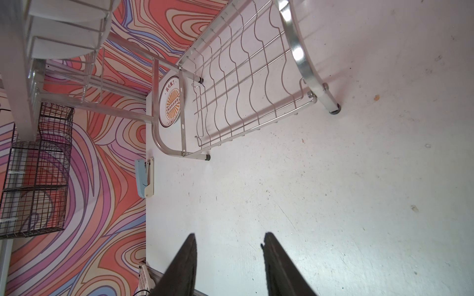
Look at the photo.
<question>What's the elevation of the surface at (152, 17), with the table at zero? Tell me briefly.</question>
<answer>Relative to the table, the height of the surface at (152, 17) is 12.0 cm.</answer>
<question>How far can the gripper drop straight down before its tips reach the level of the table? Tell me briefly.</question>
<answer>To bring its tips level with the table, the hand must descend 22.7 cm.</answer>
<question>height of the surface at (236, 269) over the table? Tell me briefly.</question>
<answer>Measured up from the table, the surface at (236, 269) is at 0.0 cm.</answer>
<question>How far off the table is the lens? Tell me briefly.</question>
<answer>The lens's height over the table is 30.0 cm.</answer>
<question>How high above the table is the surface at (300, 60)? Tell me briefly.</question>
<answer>Measured up from the table, the surface at (300, 60) is at 13.4 cm.</answer>
